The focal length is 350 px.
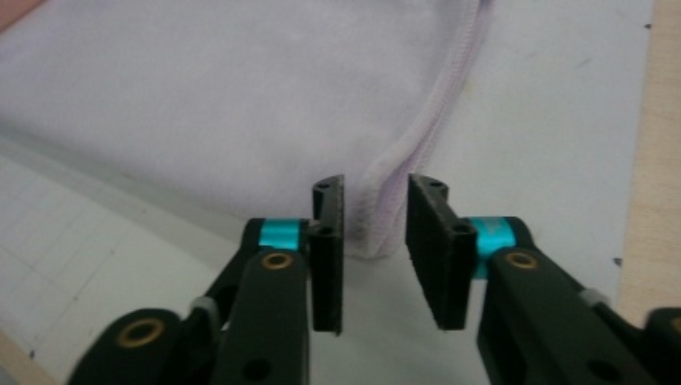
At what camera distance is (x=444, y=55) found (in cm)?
17.4

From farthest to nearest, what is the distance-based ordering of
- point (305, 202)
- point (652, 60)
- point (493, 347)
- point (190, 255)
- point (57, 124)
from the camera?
point (57, 124) > point (652, 60) > point (190, 255) > point (305, 202) > point (493, 347)

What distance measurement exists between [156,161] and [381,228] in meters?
0.131

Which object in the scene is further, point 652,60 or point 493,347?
point 652,60

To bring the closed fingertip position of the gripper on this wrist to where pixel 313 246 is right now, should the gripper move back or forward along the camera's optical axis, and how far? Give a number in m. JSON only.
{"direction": "back", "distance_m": 0.038}

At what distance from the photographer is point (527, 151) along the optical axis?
14.5 cm

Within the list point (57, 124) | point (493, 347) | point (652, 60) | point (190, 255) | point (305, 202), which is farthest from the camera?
point (57, 124)

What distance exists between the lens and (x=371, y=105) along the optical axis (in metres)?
0.168

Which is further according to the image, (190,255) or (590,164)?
(190,255)

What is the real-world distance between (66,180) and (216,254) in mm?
125

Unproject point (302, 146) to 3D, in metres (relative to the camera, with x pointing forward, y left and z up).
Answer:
(0.162, 0.017, 0.021)

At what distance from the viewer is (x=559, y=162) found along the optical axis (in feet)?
0.457

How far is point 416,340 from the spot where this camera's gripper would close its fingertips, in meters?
0.047

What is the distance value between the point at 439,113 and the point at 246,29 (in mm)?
145

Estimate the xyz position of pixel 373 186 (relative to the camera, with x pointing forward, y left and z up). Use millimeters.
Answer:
(103, -10, 2)

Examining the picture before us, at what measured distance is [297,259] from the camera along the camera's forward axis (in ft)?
0.225

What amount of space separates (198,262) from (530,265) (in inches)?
5.23

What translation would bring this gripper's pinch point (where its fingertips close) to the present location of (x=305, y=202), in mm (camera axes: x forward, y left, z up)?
(22, 22, 2)

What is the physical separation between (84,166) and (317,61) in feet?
0.504

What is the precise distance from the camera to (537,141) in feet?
0.481

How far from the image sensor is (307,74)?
0.624 feet

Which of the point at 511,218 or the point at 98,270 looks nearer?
the point at 511,218

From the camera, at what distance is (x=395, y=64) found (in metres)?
0.179

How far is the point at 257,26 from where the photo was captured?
22.8cm

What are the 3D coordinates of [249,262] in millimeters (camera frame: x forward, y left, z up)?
(68, 17, -14)

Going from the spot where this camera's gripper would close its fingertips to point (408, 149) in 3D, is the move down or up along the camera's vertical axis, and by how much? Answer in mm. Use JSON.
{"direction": "up", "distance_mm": 23}

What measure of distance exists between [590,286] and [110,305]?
7.38 inches
